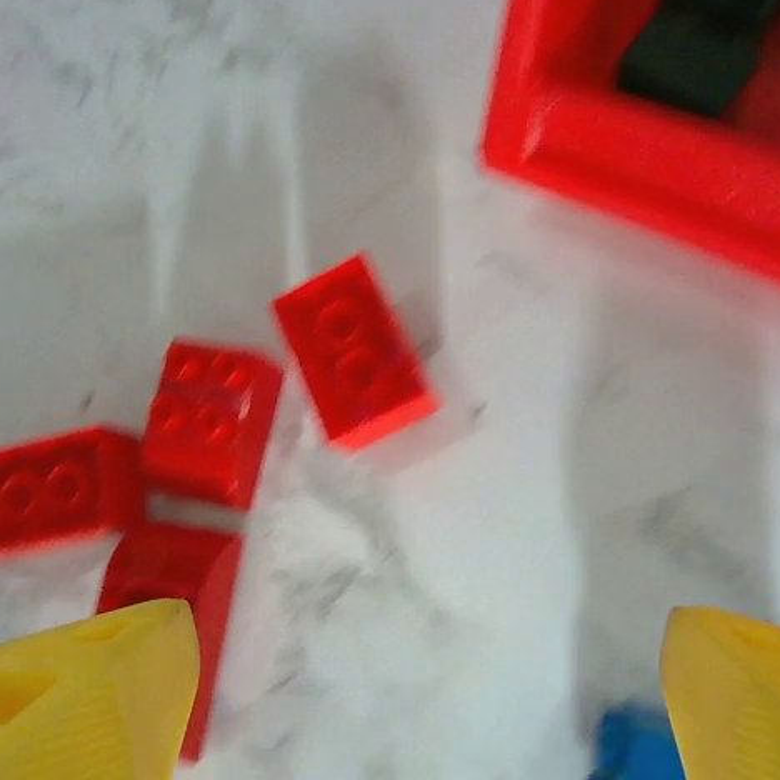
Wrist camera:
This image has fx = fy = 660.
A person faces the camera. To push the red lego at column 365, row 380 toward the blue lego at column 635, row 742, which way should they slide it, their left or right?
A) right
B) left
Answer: B
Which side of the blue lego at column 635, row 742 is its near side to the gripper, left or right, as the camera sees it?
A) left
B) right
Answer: A
